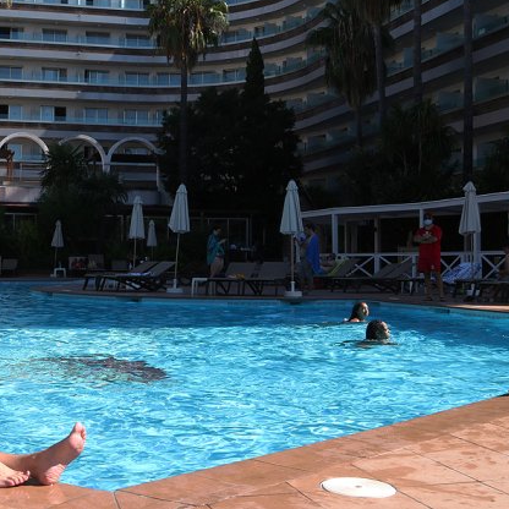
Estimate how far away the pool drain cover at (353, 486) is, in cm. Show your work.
Edge pixels: (320, 485), (396, 490)
Physical size ≈ 31.1 cm
Size in the image = √((396 - 320)² + (490 - 485)²) = 76 px
Focal length ≈ 790 px
Distance from the camera = focal length · physical size / size in the image = 790 · 31.1 / 76 = 323.3 cm
